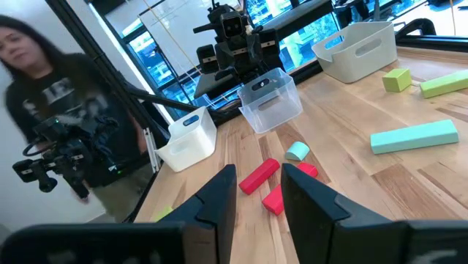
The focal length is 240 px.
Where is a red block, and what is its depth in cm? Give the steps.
Position in the image: (252, 182)
Endpoints: (243, 190), (276, 160)
Span in pixels = sqrt((276 - 243)^2 + (190 - 160)^2) = 45 px
Physical span ≈ 7.4 cm
Distance = focal length * physical span / span in pixels = 240 * 7.4 / 45 = 39.5 cm
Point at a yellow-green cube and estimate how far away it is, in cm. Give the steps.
Position in the image: (397, 79)
Endpoints: (397, 69), (397, 92)
Span in pixels = 92 - 69 = 23 px
Physical span ≈ 4.1 cm
Distance = focal length * physical span / span in pixels = 240 * 4.1 / 23 = 42.8 cm
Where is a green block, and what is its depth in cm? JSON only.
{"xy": [431, 134], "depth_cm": 28.4}
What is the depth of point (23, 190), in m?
2.614
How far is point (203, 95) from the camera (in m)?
1.164
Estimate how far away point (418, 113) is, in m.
0.350
